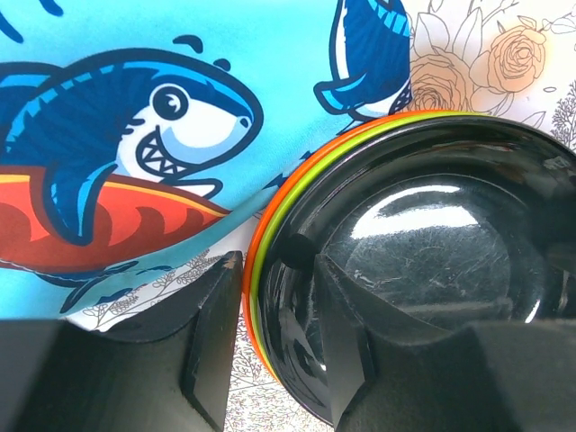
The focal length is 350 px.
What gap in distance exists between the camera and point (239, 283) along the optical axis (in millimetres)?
139

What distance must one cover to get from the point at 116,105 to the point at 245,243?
0.281ft

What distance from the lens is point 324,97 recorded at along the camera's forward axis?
0.107 meters

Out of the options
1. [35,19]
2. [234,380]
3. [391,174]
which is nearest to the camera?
[35,19]

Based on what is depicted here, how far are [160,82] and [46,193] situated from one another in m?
0.041

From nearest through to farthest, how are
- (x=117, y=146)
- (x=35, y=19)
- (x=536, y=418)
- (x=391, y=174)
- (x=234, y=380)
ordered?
1. (x=536, y=418)
2. (x=35, y=19)
3. (x=117, y=146)
4. (x=391, y=174)
5. (x=234, y=380)

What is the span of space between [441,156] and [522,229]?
5.5 centimetres

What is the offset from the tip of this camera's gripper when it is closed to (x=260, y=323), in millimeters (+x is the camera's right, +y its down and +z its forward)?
(-7, 26, 1)

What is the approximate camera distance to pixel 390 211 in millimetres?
152

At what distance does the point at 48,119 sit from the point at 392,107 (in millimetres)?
107

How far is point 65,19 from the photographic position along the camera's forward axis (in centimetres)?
7.2

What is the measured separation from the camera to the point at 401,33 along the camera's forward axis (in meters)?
0.109

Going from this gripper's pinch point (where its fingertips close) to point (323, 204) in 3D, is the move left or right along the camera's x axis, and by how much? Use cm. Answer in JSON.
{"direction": "right", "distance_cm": 1.8}

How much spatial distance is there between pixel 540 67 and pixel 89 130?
6.99 inches

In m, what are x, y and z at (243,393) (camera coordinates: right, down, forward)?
(-0.020, 0.092, 0.186)

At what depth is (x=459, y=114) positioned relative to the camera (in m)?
0.127

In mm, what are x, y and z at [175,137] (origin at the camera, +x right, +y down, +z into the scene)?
(-29, -23, 97)

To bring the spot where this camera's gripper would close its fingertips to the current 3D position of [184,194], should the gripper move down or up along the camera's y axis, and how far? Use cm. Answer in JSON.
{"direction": "up", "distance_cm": 2.5}

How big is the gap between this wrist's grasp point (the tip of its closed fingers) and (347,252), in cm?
3.1

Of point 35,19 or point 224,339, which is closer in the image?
point 35,19

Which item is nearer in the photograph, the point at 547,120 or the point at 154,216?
the point at 154,216

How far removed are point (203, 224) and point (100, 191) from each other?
0.034 m

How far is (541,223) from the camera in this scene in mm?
149

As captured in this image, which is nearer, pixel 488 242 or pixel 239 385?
pixel 488 242

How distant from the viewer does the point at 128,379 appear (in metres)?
0.048

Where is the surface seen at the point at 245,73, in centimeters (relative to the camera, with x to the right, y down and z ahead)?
(-0.9, -3.8, 9.3)

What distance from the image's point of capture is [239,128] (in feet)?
0.334
